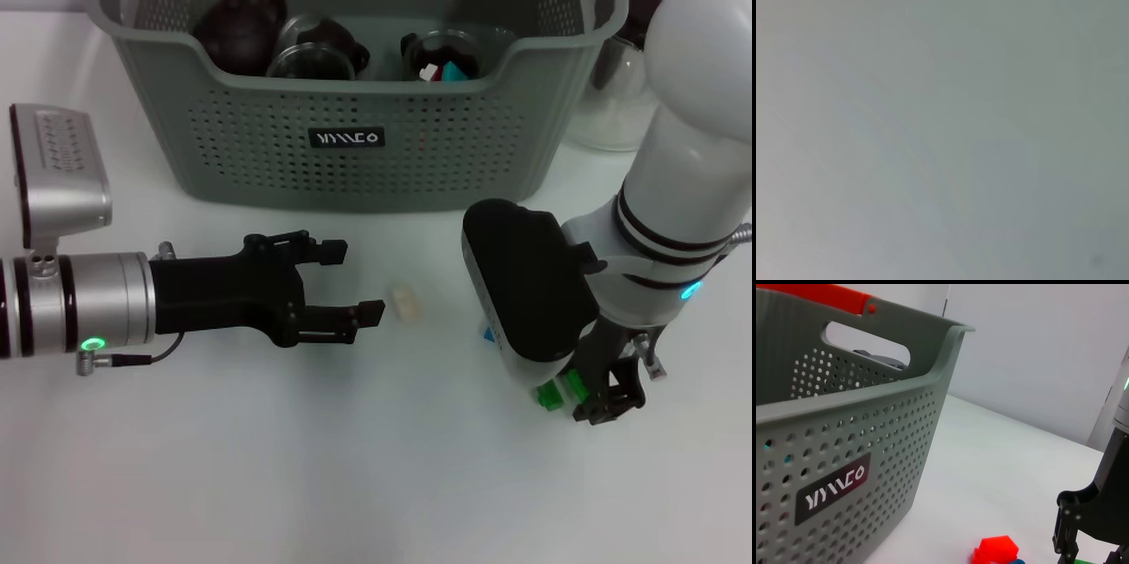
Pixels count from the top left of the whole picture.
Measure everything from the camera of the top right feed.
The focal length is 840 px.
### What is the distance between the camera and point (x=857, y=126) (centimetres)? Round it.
19 cm

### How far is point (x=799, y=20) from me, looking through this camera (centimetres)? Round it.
19 cm

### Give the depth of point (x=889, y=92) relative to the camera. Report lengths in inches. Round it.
7 in

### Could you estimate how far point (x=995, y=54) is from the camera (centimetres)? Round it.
18 cm

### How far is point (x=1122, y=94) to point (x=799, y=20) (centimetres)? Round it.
7 cm

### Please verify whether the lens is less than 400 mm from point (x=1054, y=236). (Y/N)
Y

